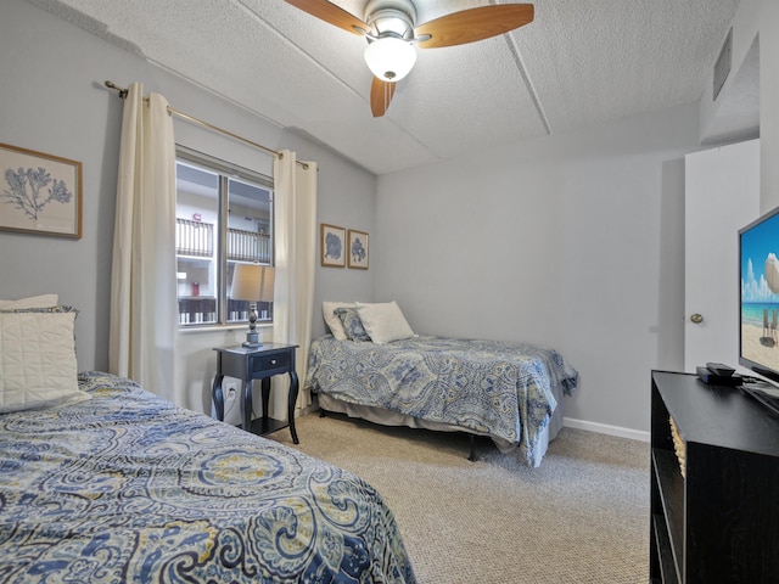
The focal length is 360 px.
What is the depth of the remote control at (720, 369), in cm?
124.6
